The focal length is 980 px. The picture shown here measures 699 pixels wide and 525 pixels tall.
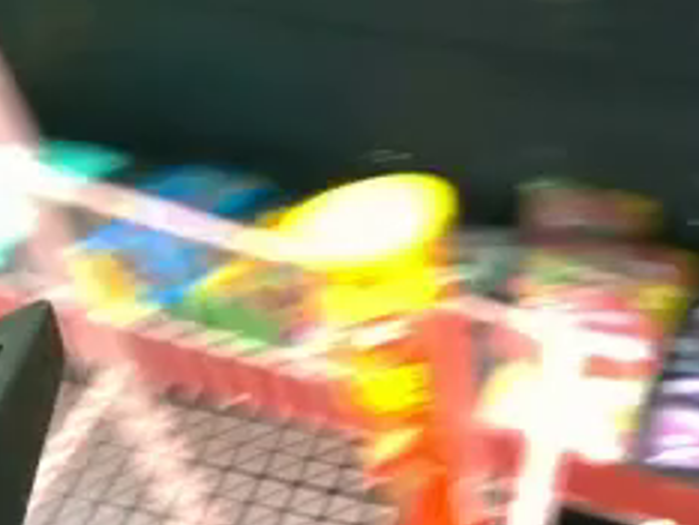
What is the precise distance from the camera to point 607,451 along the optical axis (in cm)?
72.3

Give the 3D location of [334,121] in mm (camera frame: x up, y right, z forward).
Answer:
(138, -13, 1006)

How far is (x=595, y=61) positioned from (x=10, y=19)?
62.3cm

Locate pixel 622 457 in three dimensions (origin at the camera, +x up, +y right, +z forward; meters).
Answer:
(-0.148, 0.208, 0.717)

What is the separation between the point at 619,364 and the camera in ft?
2.522

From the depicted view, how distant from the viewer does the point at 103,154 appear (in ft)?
3.510

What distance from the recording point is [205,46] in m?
1.016

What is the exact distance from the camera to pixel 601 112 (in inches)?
35.15

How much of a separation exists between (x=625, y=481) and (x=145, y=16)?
658mm

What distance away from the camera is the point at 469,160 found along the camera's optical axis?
974 mm

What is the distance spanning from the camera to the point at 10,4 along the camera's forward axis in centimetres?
107.7

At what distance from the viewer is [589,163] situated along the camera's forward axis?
925mm

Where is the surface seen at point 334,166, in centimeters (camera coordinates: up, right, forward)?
(9.6, -1.4, 103.5)

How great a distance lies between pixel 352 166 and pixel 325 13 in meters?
0.157

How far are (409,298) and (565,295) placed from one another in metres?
0.394

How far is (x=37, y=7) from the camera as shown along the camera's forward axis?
1066 mm

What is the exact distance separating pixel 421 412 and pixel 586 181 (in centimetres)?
50.4

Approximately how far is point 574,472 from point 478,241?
0.290 meters
